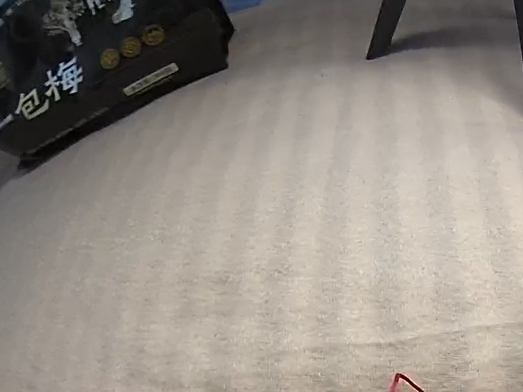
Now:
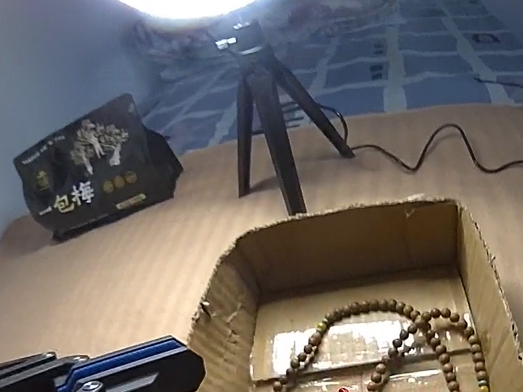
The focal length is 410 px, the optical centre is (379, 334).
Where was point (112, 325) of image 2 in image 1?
[156, 312]
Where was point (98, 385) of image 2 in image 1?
moved
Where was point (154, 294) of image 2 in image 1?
[251, 235]
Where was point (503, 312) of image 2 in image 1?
out of view
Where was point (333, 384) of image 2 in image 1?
out of view
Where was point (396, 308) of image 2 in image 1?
out of view
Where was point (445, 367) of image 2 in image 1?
out of view
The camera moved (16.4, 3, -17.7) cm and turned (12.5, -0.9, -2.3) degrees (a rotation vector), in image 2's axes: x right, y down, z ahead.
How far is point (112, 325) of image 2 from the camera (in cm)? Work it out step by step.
In image 1: (156, 312)
Lens distortion: too large to triangulate
Estimated depth ~ 33.8 cm
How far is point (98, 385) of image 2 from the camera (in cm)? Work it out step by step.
In image 1: it moved, so can't triangulate
Estimated depth ~ 11.5 cm
